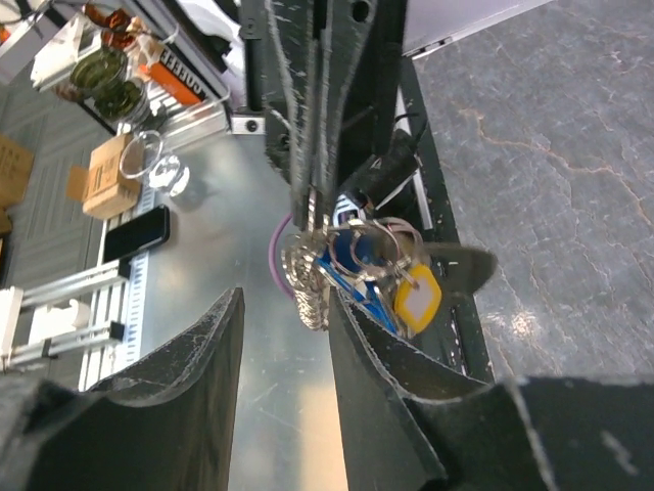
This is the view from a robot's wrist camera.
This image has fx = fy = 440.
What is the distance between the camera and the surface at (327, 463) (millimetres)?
496

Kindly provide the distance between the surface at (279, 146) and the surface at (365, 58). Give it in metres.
0.053

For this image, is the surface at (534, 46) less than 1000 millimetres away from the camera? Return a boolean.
True

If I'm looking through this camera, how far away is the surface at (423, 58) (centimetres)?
67.8

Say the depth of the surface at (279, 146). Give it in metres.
0.202

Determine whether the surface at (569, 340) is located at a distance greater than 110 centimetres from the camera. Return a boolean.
False

